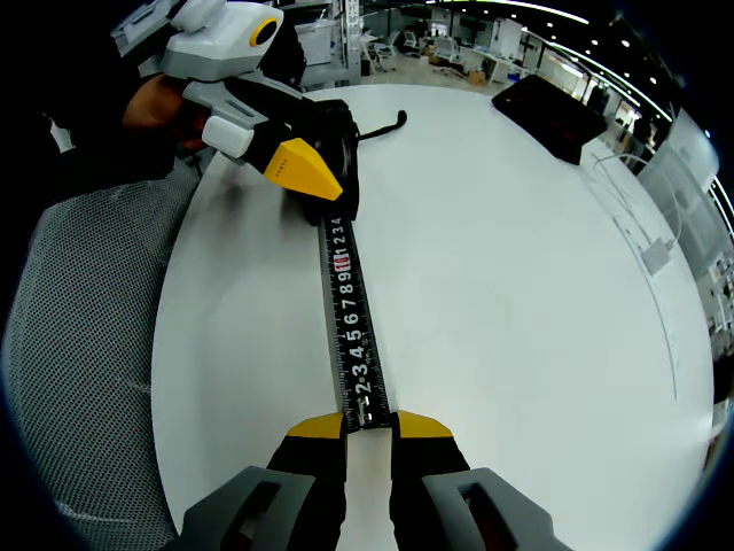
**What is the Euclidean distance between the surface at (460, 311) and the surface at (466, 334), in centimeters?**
1.6 centimeters

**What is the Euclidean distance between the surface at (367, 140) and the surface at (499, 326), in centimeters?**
24.6 centimeters

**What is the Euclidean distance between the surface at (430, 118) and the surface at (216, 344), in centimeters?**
37.9 centimeters

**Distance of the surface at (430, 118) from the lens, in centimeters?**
28.5 centimeters

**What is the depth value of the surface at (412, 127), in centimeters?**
26.6 centimeters

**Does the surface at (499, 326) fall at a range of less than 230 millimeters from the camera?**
Yep

